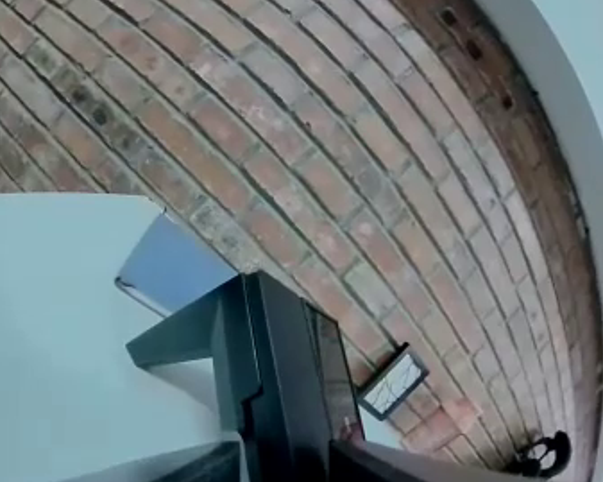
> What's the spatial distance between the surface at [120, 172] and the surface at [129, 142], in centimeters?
It comes to 5.3 centimeters.
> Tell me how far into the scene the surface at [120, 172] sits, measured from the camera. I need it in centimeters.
Somewhere near 40.9 centimeters.
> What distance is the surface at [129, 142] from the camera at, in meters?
Approximately 0.405 meters.
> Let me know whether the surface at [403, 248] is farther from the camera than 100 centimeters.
No.
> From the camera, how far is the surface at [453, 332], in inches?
20.1 inches, roughly.
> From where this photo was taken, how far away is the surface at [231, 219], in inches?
Roughly 17.3 inches from the viewpoint.
